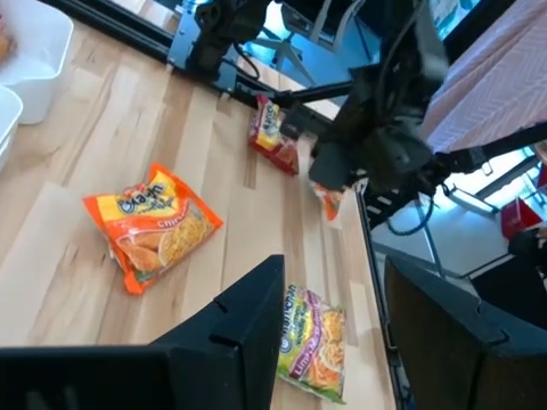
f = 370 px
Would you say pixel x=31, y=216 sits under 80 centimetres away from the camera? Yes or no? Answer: Yes.
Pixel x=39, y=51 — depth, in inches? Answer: About 20.3 inches.
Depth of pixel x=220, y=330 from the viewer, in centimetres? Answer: About 6.3 centimetres.
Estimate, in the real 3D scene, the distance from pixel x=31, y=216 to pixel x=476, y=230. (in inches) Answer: About 146.8 inches.
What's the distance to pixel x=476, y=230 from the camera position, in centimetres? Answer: About 339.6 centimetres.
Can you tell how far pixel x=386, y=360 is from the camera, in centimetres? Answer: About 55.2 centimetres.
